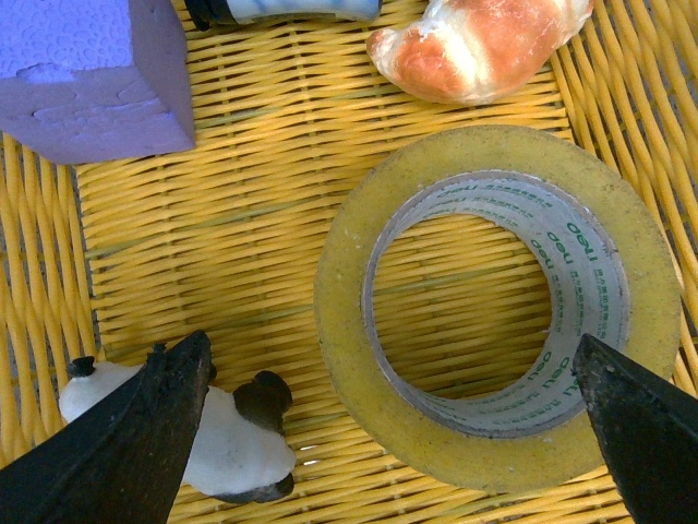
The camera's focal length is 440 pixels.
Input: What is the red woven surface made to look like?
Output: It's yellow, with a wicker-like weave.
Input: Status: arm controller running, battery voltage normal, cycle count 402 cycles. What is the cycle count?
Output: 402 cycles
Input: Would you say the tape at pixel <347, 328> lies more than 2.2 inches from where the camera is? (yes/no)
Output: yes
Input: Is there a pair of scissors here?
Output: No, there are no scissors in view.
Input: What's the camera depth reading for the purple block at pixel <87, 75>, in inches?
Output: 5.1
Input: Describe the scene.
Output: A yellow woven basket holds a roll of clear tape, a purple block, a black-and-white panda figure and a toy shaped like a croissant. Part of a pale cylindrical object with a dark end shows at the top edge. Two dark gripper fingers reach in from the lower left and right.
